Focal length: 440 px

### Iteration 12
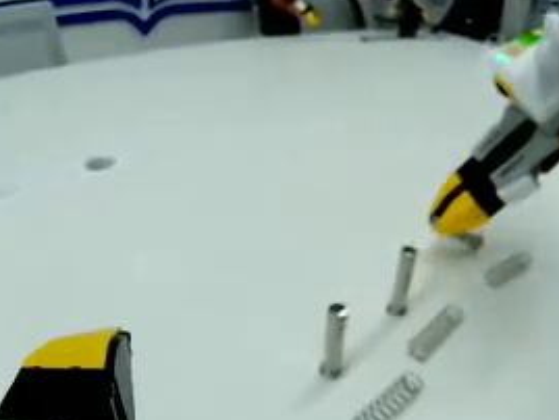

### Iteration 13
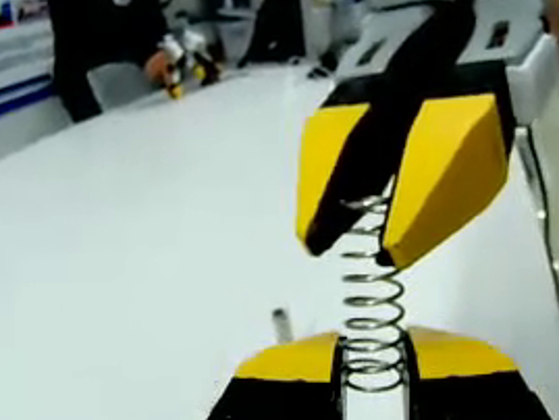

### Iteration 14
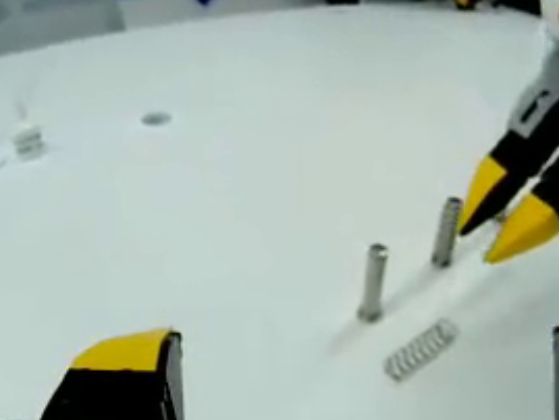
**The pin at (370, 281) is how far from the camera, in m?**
0.264 m.

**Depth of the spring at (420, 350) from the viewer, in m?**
0.258 m.

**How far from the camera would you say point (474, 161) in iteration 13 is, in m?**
0.101 m.

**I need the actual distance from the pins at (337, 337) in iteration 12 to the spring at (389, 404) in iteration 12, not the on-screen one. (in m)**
0.055 m.

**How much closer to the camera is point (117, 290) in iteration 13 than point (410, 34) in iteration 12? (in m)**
1.051 m.

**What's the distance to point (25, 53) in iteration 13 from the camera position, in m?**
2.054 m.

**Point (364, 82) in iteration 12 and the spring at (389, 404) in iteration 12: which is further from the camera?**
Point (364, 82) in iteration 12.

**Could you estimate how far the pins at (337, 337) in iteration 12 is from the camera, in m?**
0.255 m.

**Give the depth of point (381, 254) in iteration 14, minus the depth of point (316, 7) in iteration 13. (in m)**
-1.893 m.

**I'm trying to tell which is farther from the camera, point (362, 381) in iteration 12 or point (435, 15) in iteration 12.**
Point (435, 15) in iteration 12.

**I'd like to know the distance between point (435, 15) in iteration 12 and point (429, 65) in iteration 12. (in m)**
1.547 m.

